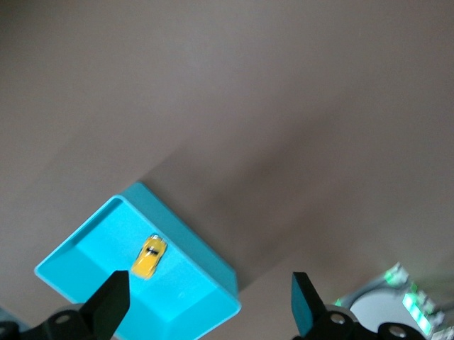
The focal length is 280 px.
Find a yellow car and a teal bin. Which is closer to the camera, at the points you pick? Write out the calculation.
Yellow car: pixel (153, 248), depth ≈ 57.4 cm
Teal bin: pixel (189, 297), depth ≈ 64.8 cm
Compare the depths: 57.4 < 64.8
Closer to the camera: yellow car
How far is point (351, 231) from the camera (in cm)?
58.2
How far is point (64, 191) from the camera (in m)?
0.563
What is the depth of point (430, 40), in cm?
46.1
